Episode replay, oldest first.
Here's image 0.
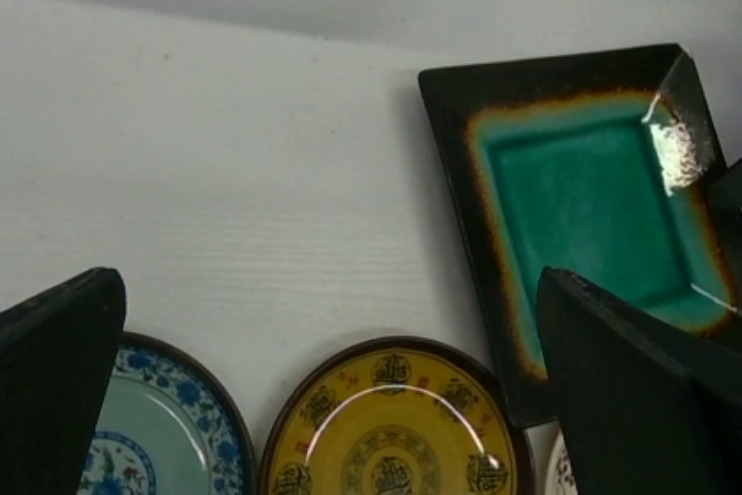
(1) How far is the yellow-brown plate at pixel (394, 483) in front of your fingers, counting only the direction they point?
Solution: approximately 34 mm
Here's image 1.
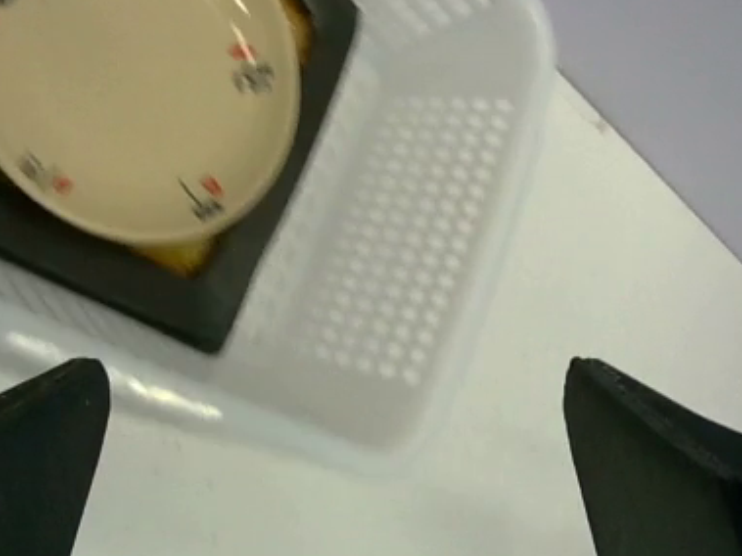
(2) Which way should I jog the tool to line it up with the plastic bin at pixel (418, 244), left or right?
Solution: right
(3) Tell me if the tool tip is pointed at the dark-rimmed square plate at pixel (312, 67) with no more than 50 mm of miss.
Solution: no
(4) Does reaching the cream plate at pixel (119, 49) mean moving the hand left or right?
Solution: left
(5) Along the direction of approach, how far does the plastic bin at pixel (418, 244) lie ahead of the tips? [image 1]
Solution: approximately 192 mm
